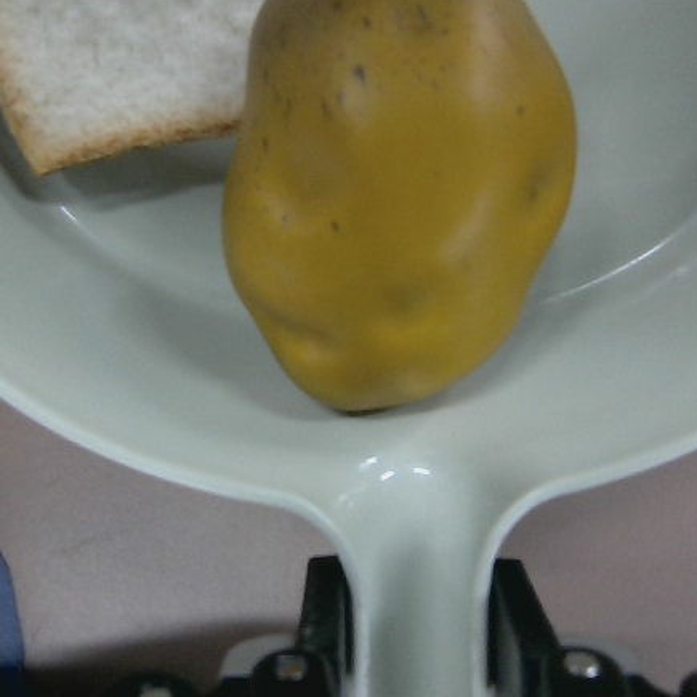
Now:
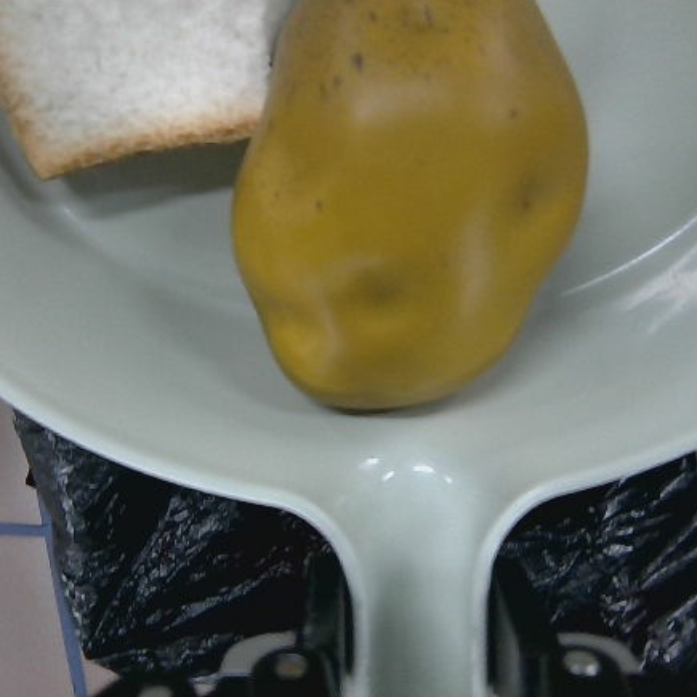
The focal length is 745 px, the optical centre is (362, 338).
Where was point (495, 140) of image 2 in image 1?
moved
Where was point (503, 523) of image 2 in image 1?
moved
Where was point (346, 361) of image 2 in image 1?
moved
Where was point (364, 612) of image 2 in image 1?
moved
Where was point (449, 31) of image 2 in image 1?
moved
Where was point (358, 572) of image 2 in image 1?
moved
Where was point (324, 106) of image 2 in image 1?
moved
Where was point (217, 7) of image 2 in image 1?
moved
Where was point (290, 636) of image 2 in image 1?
on the gripper
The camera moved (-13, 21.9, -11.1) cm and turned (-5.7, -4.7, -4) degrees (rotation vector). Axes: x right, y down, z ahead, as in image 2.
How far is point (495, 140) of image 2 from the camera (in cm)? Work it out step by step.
Same point in image 1: it moved, so can't triangulate
Depth by eye ≈ 12.3 cm
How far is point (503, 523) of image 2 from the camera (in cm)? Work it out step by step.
Same point in image 1: it moved, so can't triangulate
Depth by eye ≈ 13.6 cm
